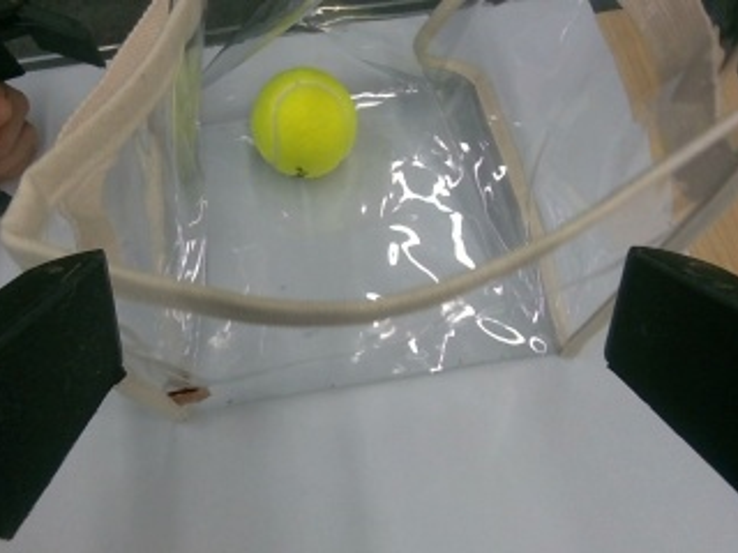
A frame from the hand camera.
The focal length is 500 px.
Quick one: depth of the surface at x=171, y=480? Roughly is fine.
Approximately 11 inches.
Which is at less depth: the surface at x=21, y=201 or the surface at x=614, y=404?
Should be the surface at x=21, y=201.
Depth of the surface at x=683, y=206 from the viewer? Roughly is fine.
I'd estimate 8 inches.
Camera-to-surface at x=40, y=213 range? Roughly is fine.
It's 5 inches away.
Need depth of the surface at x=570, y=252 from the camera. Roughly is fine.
It's roughly 13 inches from the lens.
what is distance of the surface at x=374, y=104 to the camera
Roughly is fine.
Looks like 15 inches.
